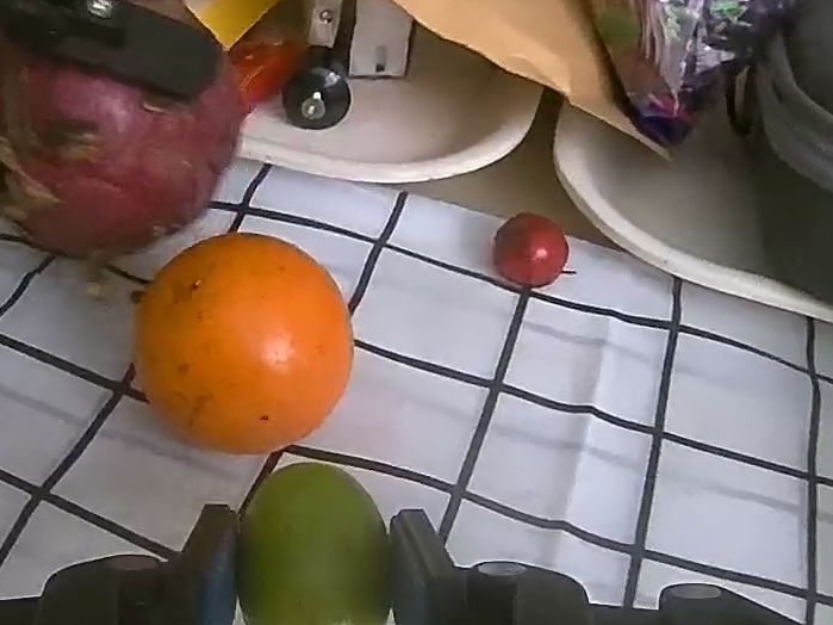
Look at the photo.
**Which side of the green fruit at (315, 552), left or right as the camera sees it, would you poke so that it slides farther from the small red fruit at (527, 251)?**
Right.

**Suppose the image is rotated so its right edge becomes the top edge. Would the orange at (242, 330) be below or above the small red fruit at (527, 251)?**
Below.

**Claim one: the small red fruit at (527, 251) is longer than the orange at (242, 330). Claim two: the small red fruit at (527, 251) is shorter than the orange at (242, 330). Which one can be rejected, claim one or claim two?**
Claim one.

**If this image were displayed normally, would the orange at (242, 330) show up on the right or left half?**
Left.

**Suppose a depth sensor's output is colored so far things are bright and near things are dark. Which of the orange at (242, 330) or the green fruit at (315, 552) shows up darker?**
The green fruit.

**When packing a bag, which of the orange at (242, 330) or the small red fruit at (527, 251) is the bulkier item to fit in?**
The orange.

